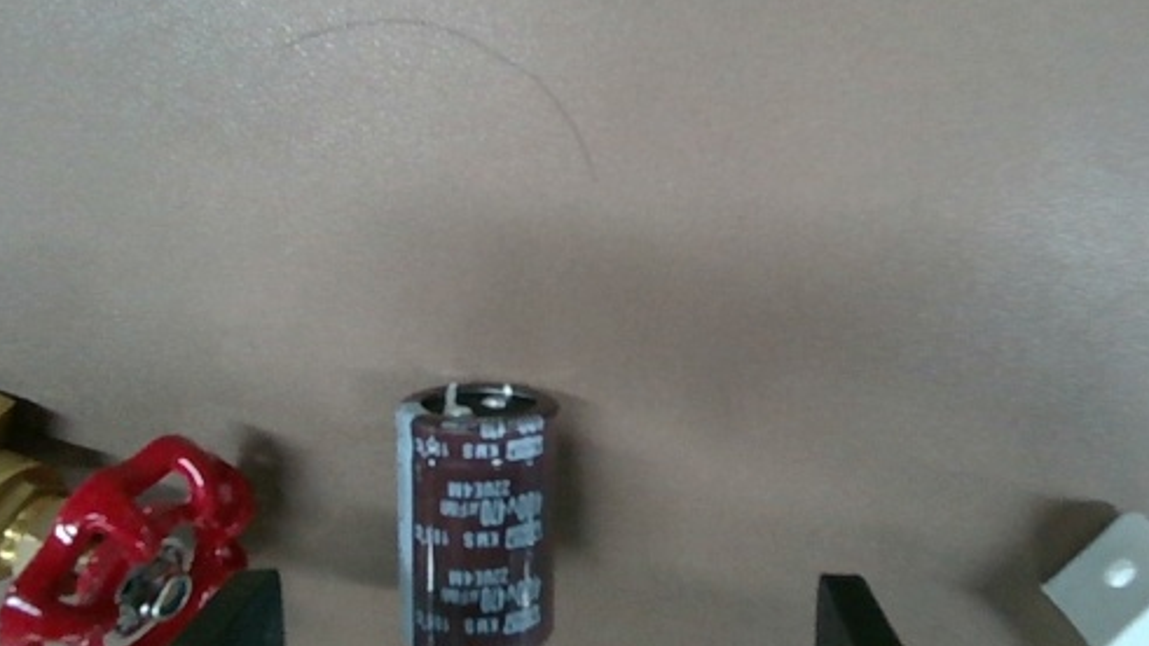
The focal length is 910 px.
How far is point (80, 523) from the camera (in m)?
0.143
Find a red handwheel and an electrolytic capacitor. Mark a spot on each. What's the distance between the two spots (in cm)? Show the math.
Red handwheel: pixel (106, 567), depth ≈ 14.6 cm
Electrolytic capacitor: pixel (476, 523), depth ≈ 16.0 cm
Offset across the image ≈ 5.9 cm
Depth offset = 16.0 − 14.6 = 1.4 cm
Straight-line distance = √(offset across the image² + depth offset²) = √(5.9² + 1.4²) = 6.1 cm
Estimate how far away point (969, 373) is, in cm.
18.5
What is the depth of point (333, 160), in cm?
17.9
